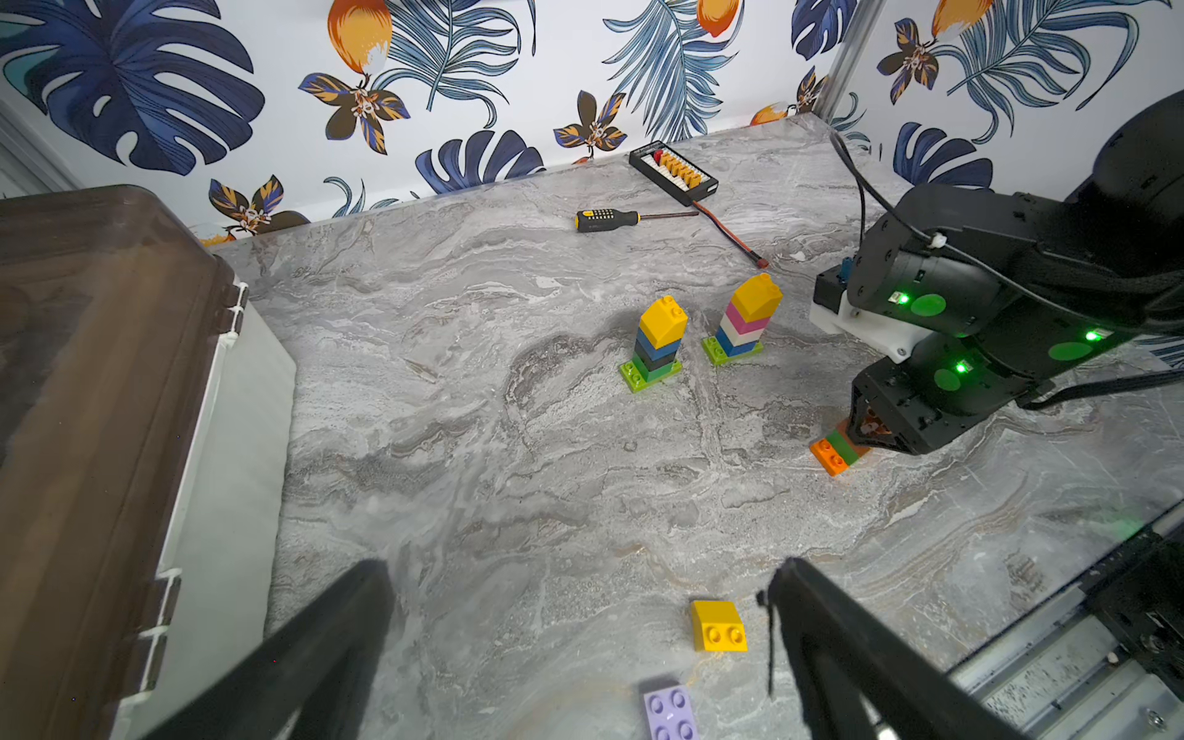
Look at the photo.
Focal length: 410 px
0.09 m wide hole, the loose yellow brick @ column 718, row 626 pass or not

yes

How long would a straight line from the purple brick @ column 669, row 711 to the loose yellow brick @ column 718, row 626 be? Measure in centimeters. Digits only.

6.2

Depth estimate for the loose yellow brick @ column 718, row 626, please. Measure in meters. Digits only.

0.308

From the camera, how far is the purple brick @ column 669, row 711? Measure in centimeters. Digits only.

28.7

